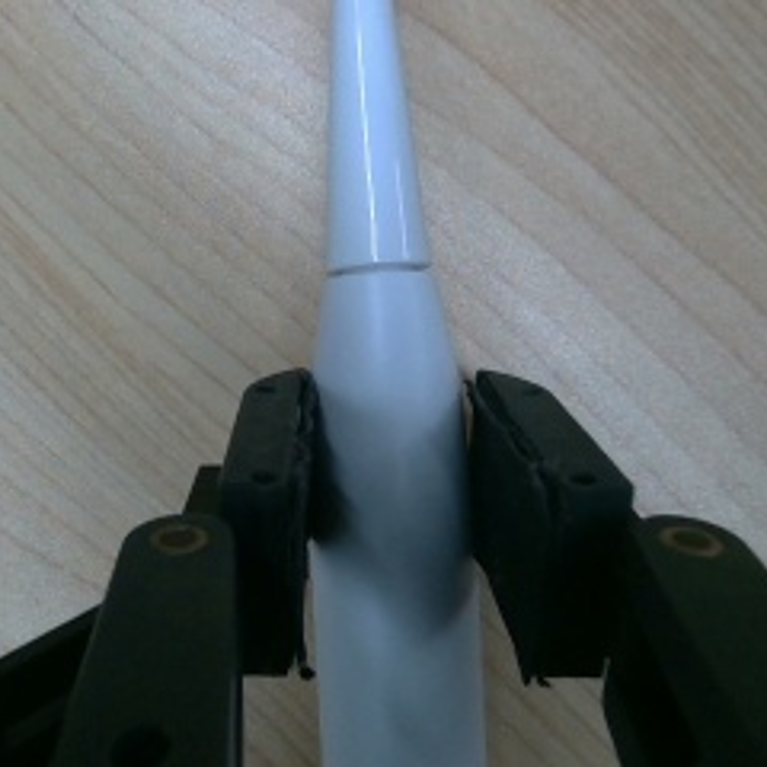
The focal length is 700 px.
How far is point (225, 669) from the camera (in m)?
0.05
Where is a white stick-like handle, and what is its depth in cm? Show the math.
Location: (394, 596)
Opposite edges: (321, 388), (458, 380)
Size in pixels = √((458 − 321)² + (388 − 380)²) = 137 px
Real size ≈ 1.8 cm
Depth = focal length × real size / size in pixels = 700 × 1.8 / 137 = 9.2 cm
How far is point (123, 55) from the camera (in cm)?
11.5
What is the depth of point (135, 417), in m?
0.12
